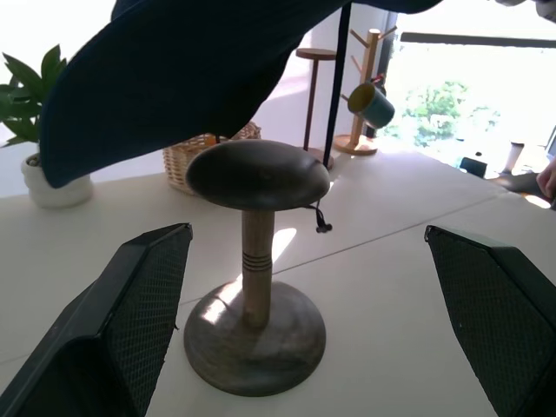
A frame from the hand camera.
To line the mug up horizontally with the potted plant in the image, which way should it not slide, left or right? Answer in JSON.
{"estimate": "right"}

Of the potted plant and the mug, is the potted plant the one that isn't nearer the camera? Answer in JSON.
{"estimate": "no"}

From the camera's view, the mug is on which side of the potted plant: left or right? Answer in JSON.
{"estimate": "right"}

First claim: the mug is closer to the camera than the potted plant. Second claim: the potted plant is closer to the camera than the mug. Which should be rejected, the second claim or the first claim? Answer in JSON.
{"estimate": "the first claim"}

